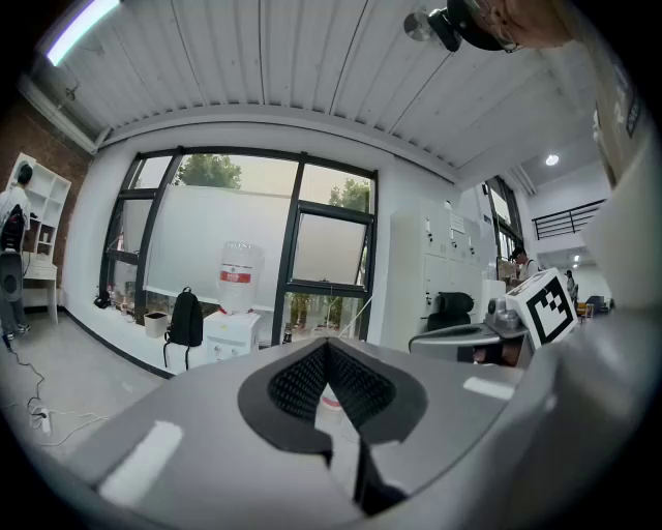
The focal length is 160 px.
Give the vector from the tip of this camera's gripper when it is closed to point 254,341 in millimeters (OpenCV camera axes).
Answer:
(-483, 457, 791)

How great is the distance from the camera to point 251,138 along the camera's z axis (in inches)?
54.77

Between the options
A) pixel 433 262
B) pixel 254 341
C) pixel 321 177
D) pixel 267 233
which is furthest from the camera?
pixel 321 177

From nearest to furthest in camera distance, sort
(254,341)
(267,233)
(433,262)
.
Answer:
(254,341) < (433,262) < (267,233)

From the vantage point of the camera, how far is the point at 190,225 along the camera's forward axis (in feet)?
4.425

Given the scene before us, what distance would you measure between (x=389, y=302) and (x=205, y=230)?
6.433ft

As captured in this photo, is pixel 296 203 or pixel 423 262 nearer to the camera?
pixel 423 262

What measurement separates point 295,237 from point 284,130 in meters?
1.175

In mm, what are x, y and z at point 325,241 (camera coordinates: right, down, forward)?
(-30, -232, 1687)

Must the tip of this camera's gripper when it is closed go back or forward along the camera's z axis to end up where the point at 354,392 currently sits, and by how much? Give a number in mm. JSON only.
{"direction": "back", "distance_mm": 41}

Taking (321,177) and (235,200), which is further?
(321,177)

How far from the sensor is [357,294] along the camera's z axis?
1.608 m

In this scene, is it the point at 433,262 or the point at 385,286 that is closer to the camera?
the point at 433,262

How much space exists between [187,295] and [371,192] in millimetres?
2310

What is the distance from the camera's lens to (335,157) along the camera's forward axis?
5.562 feet

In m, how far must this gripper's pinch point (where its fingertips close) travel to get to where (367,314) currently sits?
1.630

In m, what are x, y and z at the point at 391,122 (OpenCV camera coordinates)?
(0.725, -1.607, 1.355)

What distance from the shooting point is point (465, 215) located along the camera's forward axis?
1780mm

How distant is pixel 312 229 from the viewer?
65.34 inches

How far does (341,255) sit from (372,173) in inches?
46.48

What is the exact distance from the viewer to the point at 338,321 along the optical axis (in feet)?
5.587

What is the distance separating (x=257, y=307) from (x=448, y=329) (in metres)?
1.584

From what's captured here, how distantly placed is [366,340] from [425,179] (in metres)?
2.086

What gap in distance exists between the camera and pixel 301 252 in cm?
162.2

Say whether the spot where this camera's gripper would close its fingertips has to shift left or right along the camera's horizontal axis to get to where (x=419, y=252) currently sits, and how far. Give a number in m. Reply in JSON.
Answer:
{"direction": "right", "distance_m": 0.640}

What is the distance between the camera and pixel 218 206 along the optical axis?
1.435 metres

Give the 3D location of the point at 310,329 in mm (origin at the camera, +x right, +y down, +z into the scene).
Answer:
(-189, 734, 1629)
